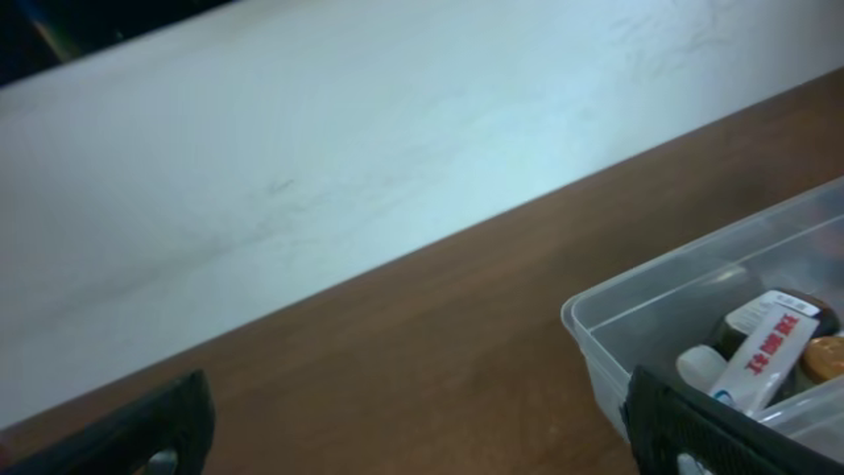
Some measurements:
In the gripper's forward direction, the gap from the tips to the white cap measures 17 cm.
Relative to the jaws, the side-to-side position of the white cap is 20 cm to the right.
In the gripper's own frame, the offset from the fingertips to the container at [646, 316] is 18 cm to the right, 13 cm down and 21 cm forward.
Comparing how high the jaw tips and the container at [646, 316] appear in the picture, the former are lower.
